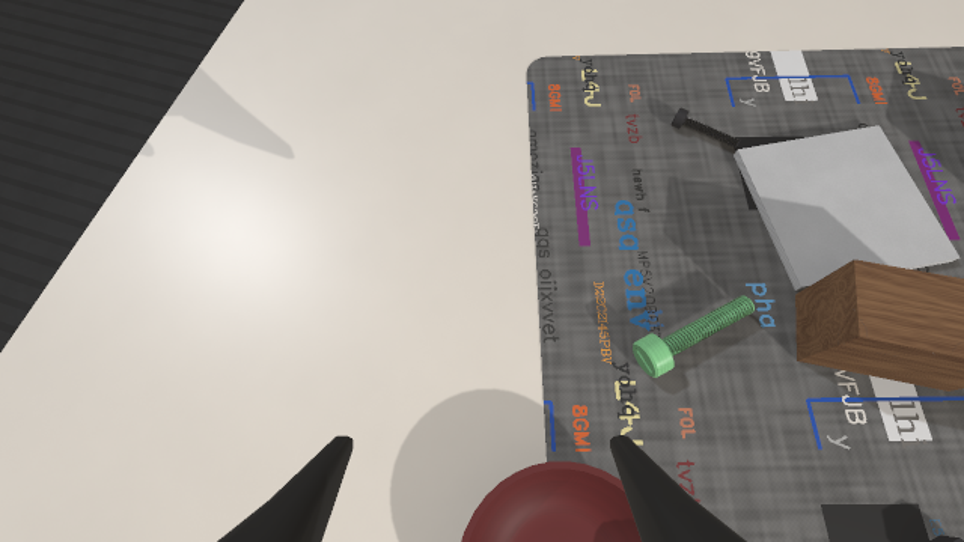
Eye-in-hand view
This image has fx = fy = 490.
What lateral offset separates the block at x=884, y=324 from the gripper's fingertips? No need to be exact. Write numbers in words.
seven inches right
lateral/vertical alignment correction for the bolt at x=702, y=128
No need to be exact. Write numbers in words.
five inches right and three inches up
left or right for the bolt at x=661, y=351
right
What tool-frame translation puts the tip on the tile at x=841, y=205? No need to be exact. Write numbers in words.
eight inches right, two inches up and six inches forward
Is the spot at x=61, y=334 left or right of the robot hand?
left
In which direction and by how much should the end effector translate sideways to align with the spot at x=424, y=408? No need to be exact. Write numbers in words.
one inch left
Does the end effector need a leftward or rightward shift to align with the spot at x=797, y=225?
right
